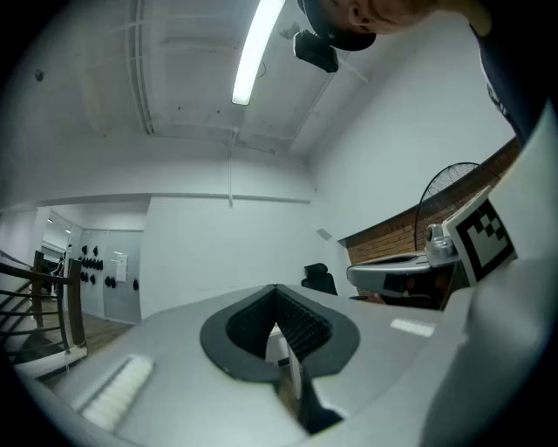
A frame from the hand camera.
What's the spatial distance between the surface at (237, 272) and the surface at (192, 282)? roughly 0.47m
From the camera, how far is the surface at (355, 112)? Looks like 1.41m.
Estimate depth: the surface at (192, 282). It's about 1.09m away.
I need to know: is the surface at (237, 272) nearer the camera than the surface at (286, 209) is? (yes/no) Yes
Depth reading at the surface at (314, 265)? Close to 1.59m.
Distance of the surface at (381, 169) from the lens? Estimated at 1.22m.
